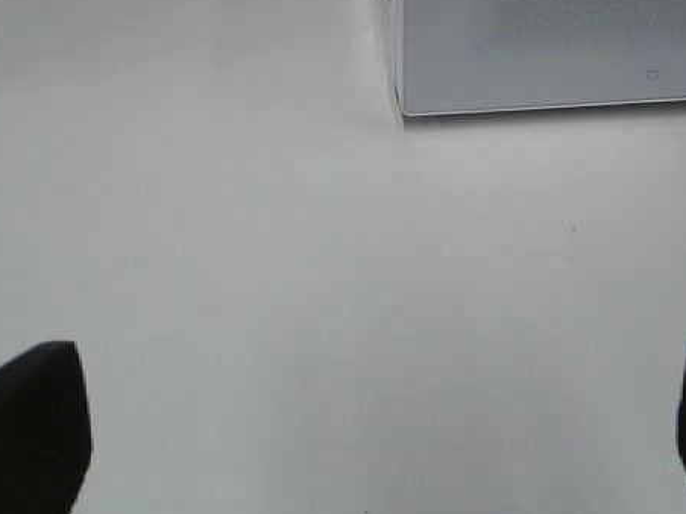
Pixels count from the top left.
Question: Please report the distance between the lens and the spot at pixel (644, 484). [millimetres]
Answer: Maybe 358 millimetres.

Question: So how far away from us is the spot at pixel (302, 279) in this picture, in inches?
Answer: About 17.6 inches from the camera.

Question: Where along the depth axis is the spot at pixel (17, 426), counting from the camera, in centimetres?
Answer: The spot at pixel (17, 426) sits about 10.3 centimetres away.

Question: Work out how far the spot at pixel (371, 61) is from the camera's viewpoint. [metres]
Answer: That's 0.575 metres.

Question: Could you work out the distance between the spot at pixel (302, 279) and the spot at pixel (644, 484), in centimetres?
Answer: Just about 21.1 centimetres.

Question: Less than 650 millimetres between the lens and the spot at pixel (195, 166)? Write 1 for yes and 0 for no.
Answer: 1

